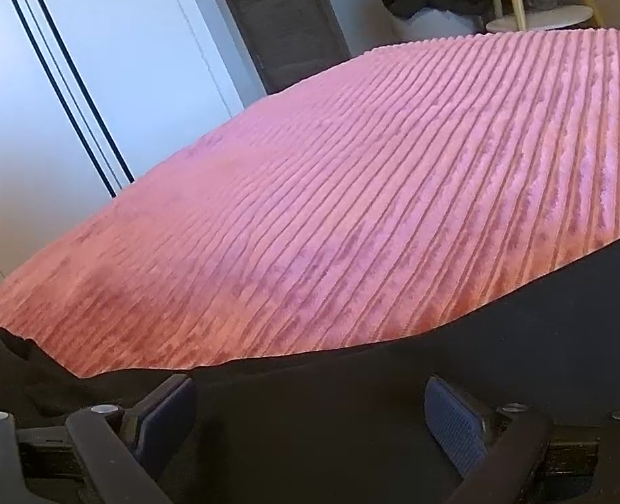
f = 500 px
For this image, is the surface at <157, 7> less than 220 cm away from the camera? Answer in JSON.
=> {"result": true}
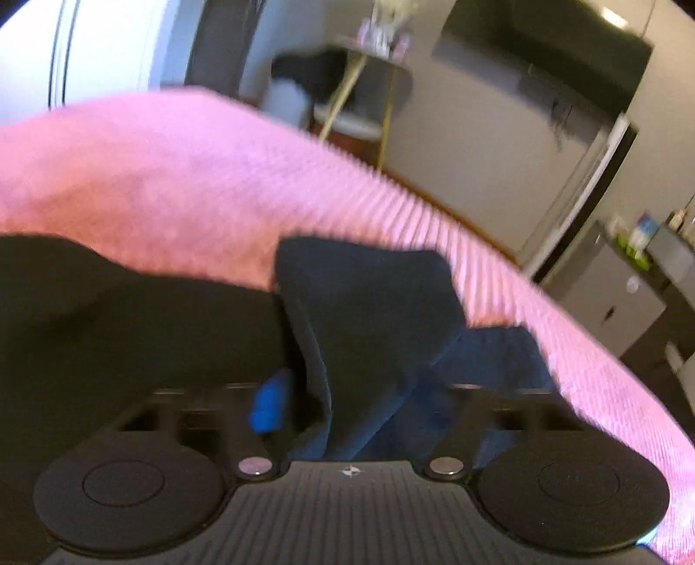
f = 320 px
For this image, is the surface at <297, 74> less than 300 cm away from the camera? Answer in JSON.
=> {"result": true}
